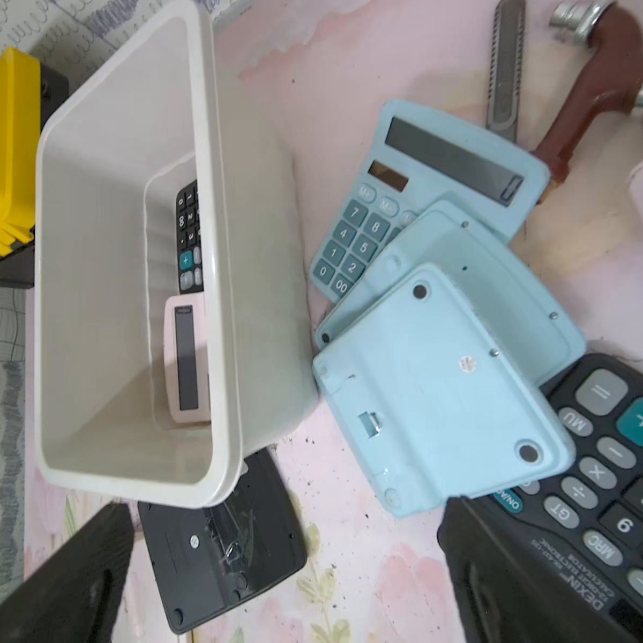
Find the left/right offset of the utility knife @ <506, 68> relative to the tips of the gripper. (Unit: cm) 14.9 centimeters to the right
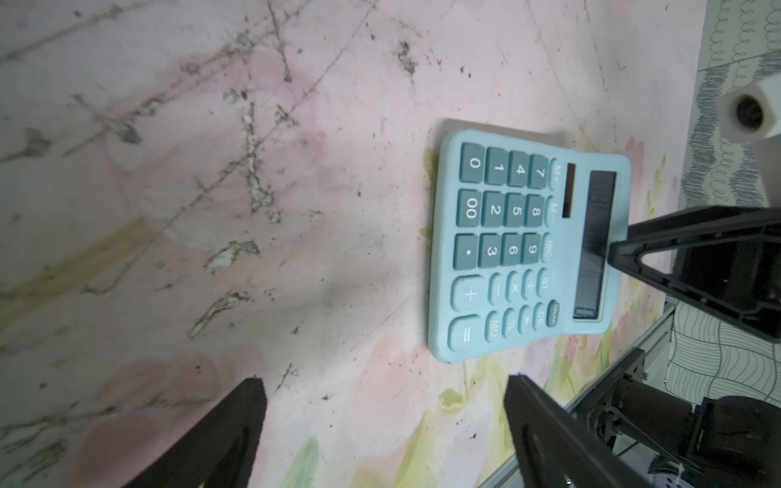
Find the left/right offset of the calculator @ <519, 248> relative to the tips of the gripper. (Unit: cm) 7.9 centimeters to the right
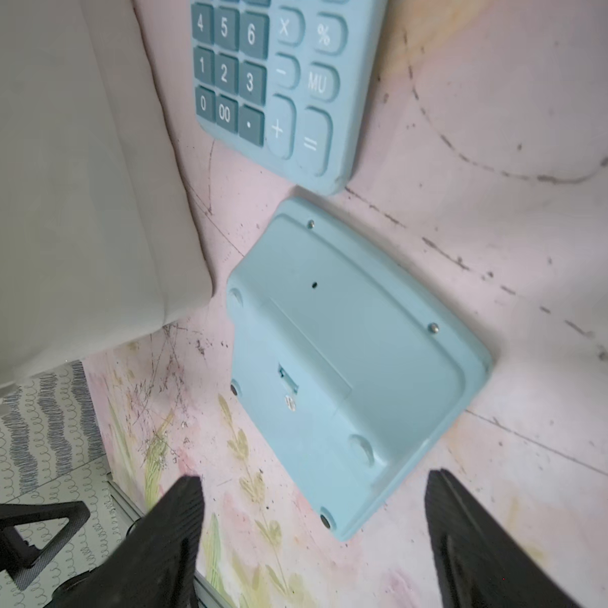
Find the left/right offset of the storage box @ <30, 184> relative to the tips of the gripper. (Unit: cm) 13.9 centimeters to the left
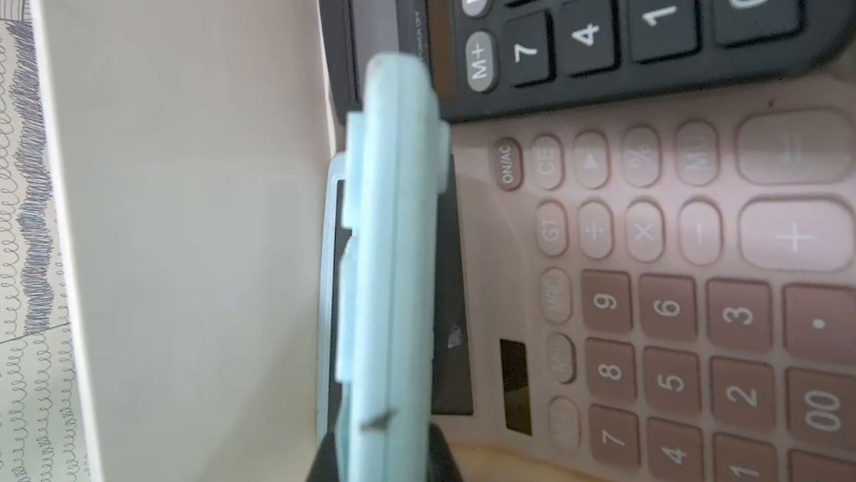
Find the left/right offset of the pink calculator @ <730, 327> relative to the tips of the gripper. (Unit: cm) 9.9 centimeters to the right
